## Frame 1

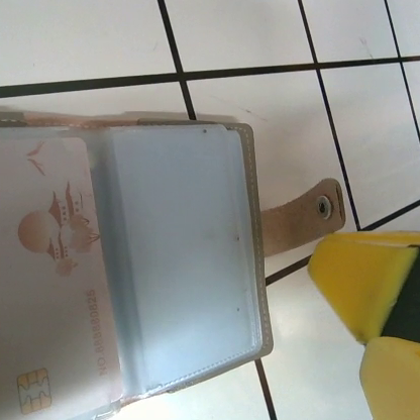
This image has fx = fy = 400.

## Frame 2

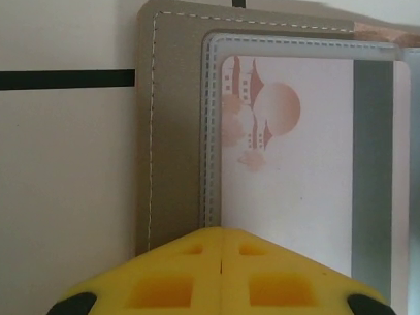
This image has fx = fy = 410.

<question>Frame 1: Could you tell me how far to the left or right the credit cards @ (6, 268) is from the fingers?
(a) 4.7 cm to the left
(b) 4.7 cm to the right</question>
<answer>a</answer>
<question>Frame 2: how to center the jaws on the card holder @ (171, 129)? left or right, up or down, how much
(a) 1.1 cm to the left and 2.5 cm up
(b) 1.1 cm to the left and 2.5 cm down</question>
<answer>a</answer>
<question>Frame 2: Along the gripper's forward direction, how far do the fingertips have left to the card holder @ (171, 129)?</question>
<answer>1.1 cm</answer>
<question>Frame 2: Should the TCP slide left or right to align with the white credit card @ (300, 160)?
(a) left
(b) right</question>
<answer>b</answer>
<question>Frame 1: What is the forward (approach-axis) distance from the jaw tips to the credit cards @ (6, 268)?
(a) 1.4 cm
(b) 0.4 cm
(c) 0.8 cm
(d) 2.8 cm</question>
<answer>d</answer>
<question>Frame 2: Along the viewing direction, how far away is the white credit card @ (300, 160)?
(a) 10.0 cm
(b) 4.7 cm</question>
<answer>a</answer>
